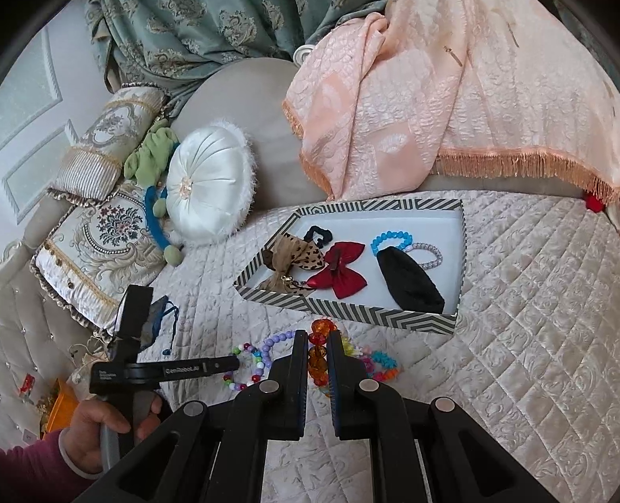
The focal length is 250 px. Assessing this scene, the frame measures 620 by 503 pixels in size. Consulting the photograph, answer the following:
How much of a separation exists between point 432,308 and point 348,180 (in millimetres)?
396

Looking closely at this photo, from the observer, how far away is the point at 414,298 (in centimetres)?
22.4

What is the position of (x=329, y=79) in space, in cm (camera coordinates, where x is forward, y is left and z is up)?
(43.9, -4.0, 37.8)

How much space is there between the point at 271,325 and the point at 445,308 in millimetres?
230

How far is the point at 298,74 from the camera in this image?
0.50m

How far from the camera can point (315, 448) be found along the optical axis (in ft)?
0.56

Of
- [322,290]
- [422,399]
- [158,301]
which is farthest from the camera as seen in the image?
[158,301]

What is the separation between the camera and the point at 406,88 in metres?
0.37

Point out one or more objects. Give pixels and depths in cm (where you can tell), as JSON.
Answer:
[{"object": "quilted beige bedspread", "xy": [528, 332]}, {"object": "clear crystal bracelet", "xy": [429, 254]}, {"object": "leopard-print tan bow", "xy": [298, 256], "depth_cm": 36.2}, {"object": "white floor", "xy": [459, 256]}, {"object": "blue bead bracelet", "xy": [391, 239]}, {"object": "black cloth pouch", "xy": [409, 282], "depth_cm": 24.0}]

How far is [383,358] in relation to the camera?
8.76 inches

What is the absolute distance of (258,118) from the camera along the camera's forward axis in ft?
1.97

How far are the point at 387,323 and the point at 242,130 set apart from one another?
0.63 m

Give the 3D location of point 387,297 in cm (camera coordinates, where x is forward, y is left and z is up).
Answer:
(28.9, -9.6, -5.6)

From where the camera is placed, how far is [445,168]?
0.40 metres

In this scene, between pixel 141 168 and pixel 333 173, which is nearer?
pixel 333 173

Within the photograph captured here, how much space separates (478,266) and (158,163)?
104.0 cm

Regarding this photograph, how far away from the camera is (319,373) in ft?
0.37

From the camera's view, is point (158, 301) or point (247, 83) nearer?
point (158, 301)
